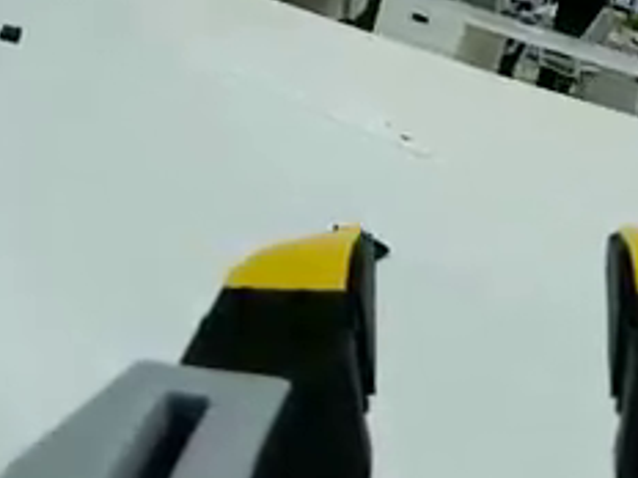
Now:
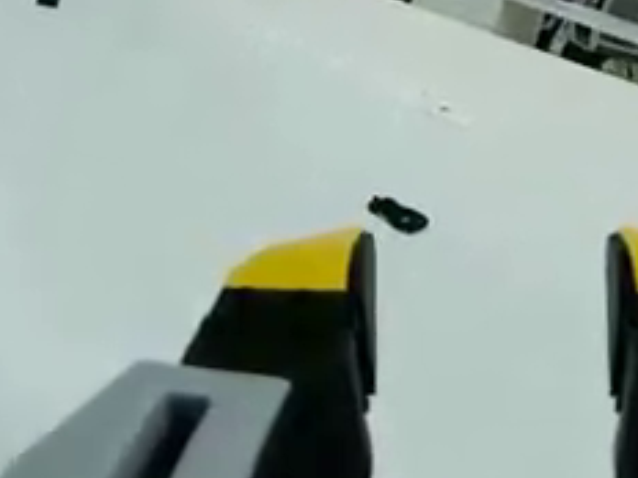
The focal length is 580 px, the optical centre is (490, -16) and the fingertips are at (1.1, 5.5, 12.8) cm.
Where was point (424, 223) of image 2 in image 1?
[386, 253]
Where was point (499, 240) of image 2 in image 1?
[477, 263]
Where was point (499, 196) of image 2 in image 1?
[473, 220]
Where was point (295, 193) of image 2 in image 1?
[272, 207]
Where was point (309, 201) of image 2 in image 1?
[287, 214]
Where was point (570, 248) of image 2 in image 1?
[542, 268]
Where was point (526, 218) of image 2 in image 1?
[497, 240]
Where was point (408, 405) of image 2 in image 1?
[404, 409]
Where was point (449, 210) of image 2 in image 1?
[418, 238]
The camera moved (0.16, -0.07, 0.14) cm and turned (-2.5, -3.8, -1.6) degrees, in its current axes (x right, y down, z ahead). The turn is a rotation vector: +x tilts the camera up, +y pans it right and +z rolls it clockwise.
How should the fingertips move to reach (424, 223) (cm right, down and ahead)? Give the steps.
In image 1: (386, 253)
Lens distortion: too large to triangulate
Estimated depth ≈ 29.6 cm
Right of the camera ≈ -3.6 cm
Down from the camera ≈ 13.1 cm
From the fingertips = (right, down, depth) - fingertips = (-3.6, 13.1, 29.6) - (1.1, 5.5, 12.8) = (-4.7, 7.6, 16.8) cm
Between the fingers? no
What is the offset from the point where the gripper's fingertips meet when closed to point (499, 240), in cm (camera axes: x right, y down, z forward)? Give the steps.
In image 1: (477, 263)
Lens distortion: too large to triangulate
Estimated depth ≈ 30.5 cm
Right of the camera ≈ 0.5 cm
Down from the camera ≈ 14.5 cm
From the fingertips = (right, down, depth) - fingertips = (0.5, 14.5, 30.5) - (1.1, 5.5, 12.8) = (-0.6, 9.0, 17.7) cm
Between the fingers? no
